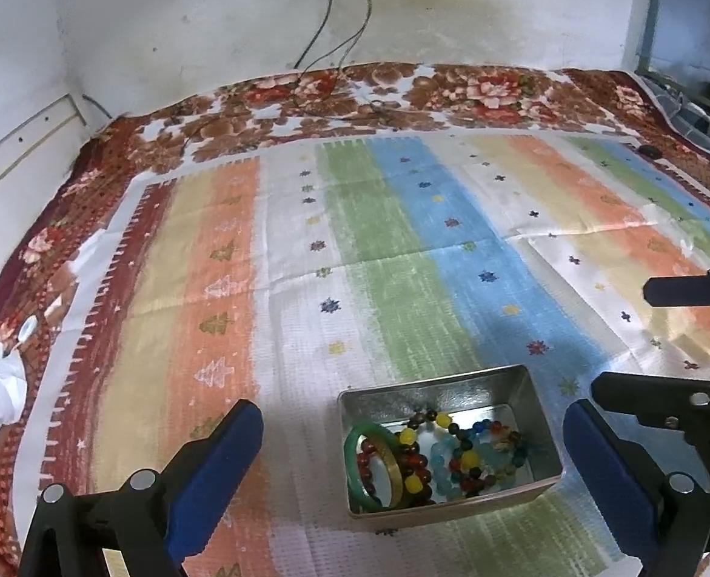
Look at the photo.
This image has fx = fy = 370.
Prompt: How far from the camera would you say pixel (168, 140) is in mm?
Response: 860 mm.

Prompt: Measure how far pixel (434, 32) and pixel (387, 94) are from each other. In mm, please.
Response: 321 mm.

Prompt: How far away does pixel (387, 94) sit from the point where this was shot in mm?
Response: 968 mm.

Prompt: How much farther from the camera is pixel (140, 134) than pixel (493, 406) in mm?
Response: 597 mm.

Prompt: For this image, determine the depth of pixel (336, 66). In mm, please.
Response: 1041 mm.

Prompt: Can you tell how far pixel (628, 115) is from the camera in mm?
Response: 920 mm.

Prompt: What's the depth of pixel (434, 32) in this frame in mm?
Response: 989 mm.

